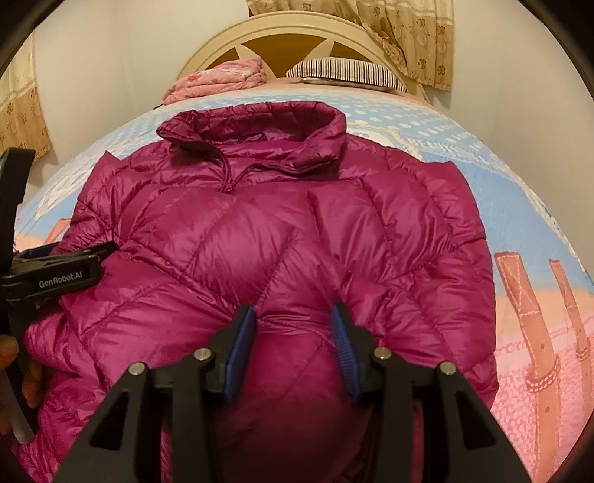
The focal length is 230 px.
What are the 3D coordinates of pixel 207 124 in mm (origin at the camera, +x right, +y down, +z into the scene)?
(-117, -182, 268)

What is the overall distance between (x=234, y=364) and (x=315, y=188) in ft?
0.487

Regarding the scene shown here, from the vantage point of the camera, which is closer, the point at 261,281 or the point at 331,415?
the point at 331,415

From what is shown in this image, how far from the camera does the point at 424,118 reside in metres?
0.510

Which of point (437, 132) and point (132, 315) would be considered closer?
point (132, 315)

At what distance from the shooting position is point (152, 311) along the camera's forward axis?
0.354 ft

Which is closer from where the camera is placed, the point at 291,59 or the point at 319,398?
the point at 319,398

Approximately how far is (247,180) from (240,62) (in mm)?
1438

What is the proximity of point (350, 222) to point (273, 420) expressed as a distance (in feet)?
0.414

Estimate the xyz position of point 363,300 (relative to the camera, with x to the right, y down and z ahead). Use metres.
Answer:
(0.041, 0.026, 0.121)

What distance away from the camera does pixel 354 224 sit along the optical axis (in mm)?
149

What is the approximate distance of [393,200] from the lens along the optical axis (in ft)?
0.522

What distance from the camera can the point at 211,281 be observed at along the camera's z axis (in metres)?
0.129

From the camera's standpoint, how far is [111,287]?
0.117 metres

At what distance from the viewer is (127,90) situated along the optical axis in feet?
4.041

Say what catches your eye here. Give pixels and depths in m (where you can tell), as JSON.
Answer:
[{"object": "headboard", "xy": [282, 48]}, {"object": "magenta puffer jacket", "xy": [282, 230], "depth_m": 0.144}, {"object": "striped pillow", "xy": [345, 73], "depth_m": 0.892}]

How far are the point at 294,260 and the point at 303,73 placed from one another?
50.17 inches

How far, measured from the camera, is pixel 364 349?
7.9cm
